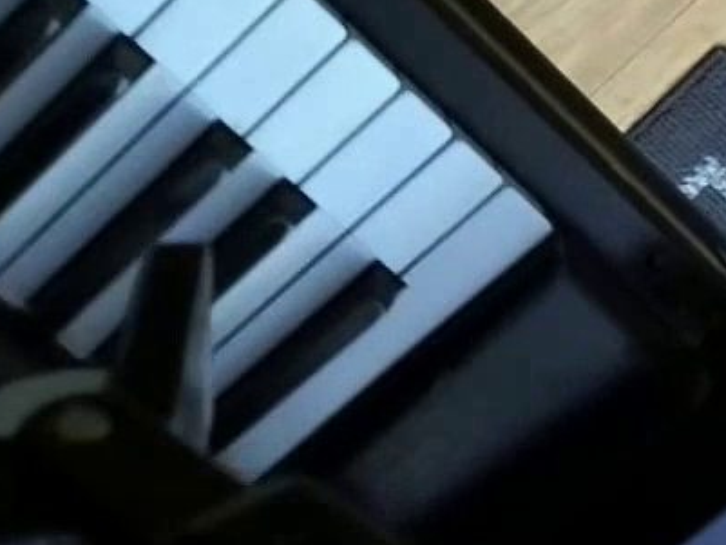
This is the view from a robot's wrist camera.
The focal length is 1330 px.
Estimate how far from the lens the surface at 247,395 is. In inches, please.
18.1in
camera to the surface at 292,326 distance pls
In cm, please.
45.0cm
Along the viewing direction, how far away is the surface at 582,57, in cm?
127.2cm
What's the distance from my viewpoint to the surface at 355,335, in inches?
17.5in
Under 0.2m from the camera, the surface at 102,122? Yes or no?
no
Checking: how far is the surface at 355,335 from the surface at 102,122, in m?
0.110m
